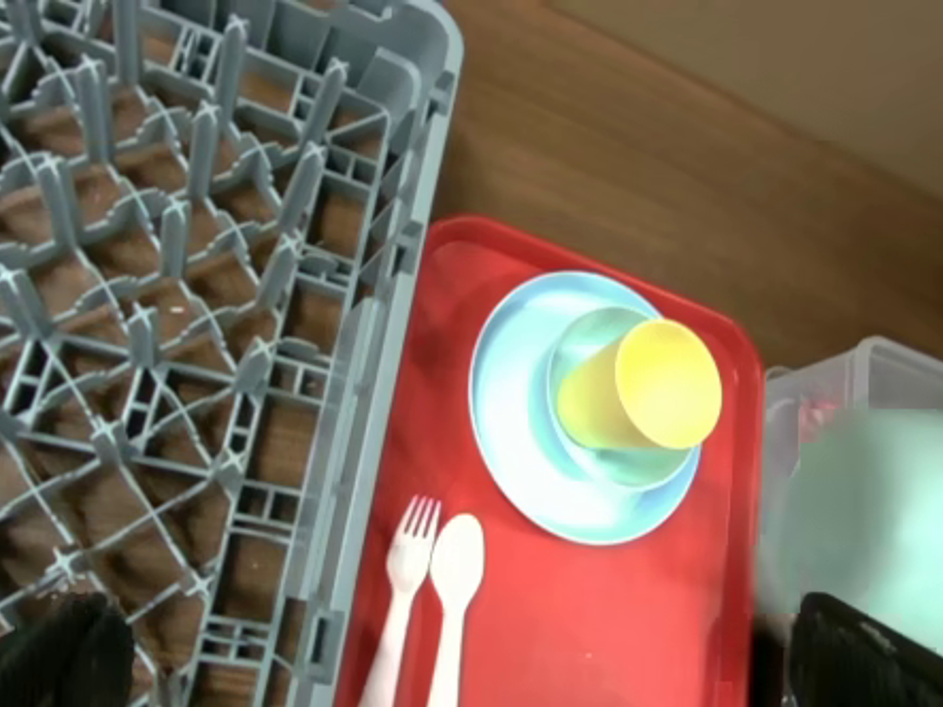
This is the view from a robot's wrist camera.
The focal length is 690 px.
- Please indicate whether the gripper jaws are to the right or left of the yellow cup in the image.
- Left
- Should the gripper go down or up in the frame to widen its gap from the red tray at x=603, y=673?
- Up
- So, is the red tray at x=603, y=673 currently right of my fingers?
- Yes
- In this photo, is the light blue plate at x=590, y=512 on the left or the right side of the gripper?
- Right
